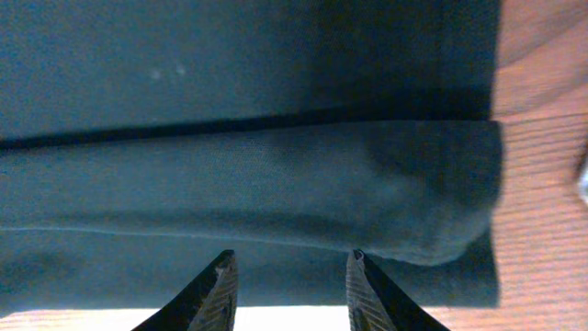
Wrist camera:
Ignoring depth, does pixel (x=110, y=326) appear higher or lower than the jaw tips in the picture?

lower

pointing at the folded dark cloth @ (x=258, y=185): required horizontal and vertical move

1.5 cm left and 0.4 cm up

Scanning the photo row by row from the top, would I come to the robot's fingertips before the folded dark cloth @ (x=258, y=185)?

no

